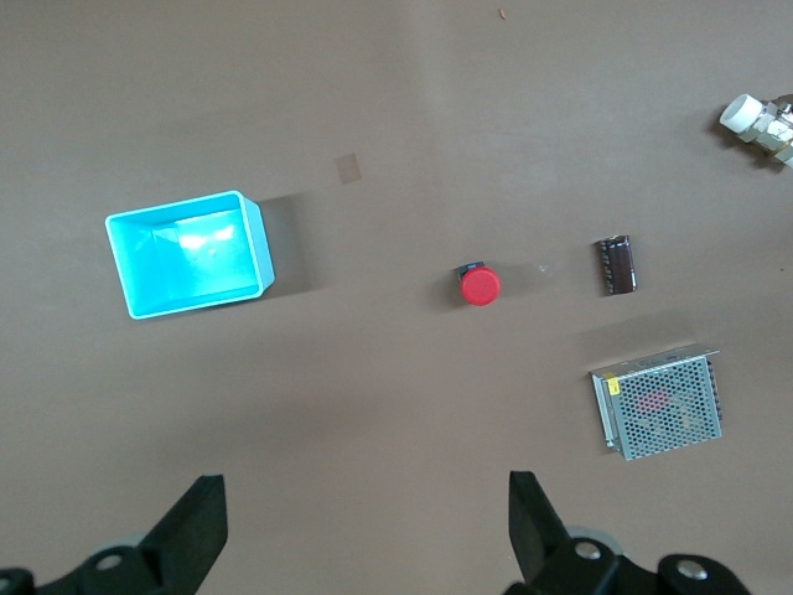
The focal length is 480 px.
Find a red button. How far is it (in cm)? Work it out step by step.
Pixel: (480, 284)
Endpoints: (461, 286), (499, 286)
Size in pixels = 499 - 461 = 38 px
Actual size ~ 3.8 cm
Distance from the camera = focal length * actual size / size in pixels = 480 * 3.8 / 38 = 48.0 cm
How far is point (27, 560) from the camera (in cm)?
61.9
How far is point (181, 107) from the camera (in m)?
0.53
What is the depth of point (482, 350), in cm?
56.3
